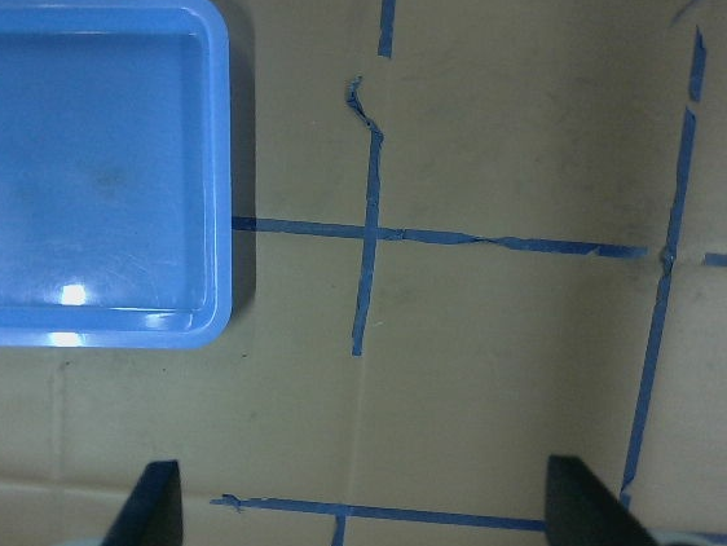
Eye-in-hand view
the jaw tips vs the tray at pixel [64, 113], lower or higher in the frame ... lower
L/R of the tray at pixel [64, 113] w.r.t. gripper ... left
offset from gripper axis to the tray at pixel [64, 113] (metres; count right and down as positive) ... (-0.209, -0.140)
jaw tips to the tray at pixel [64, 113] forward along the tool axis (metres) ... 0.320
